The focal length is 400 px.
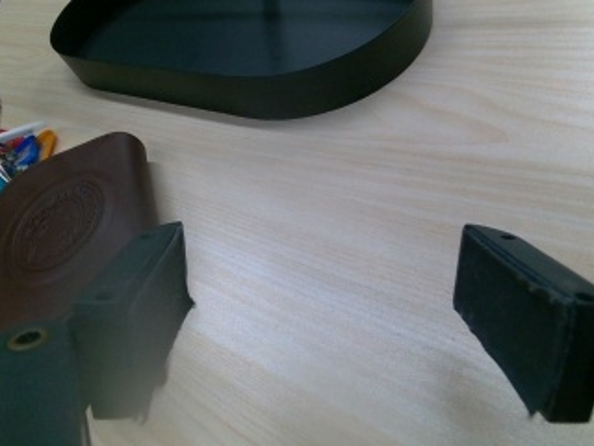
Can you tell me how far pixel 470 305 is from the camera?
94 mm

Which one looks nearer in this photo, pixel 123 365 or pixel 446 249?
pixel 123 365

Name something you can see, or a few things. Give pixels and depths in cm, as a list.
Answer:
- brown pouch (51, 231): 17.8 cm

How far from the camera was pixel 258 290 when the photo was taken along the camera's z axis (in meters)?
0.165

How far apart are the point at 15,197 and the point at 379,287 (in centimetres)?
18.4

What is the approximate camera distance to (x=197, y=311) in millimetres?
168

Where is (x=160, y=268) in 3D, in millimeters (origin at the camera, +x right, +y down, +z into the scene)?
(-28, 9, 83)

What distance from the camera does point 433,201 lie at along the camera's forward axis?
16.7 cm

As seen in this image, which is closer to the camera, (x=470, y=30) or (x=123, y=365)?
(x=123, y=365)

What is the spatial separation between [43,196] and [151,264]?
149 millimetres

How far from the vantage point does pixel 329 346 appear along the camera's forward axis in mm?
145

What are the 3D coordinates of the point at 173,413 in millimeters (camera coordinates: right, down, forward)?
(-45, 70, 146)

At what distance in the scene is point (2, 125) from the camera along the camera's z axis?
307mm

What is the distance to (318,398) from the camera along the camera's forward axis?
136 millimetres

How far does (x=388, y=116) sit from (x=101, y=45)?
27.0 cm

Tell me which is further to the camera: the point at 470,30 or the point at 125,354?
the point at 470,30

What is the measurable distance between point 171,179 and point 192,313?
0.083 m

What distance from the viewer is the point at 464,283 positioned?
96mm
